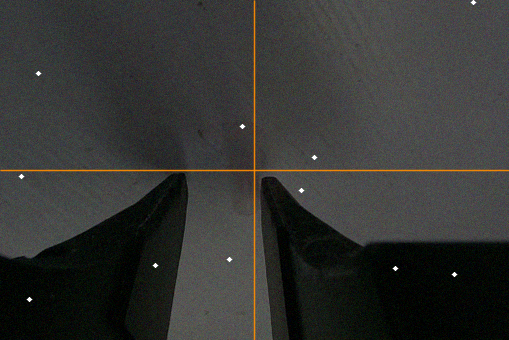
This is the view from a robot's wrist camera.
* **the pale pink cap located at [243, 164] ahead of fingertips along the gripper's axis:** 8mm
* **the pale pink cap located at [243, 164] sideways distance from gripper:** 8mm right
